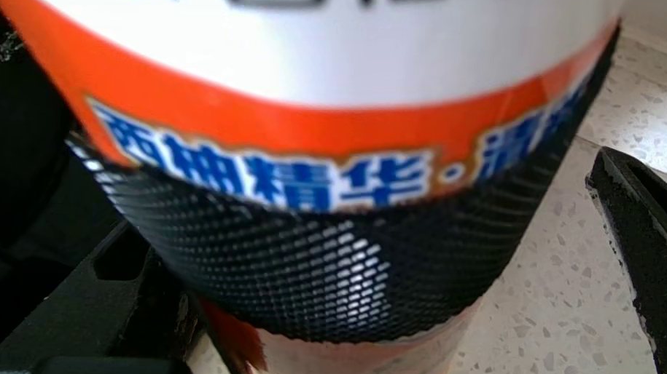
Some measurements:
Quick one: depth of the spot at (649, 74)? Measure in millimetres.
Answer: About 151 millimetres from the camera.
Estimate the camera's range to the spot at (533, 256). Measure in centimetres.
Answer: 15.3 centimetres.
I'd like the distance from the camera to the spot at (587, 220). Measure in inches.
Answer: Estimated at 6.2 inches.
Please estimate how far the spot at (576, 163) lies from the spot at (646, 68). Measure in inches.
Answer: ~1.6 inches
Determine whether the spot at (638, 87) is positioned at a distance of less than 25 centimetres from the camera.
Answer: Yep.
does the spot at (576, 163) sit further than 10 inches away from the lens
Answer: Nope.
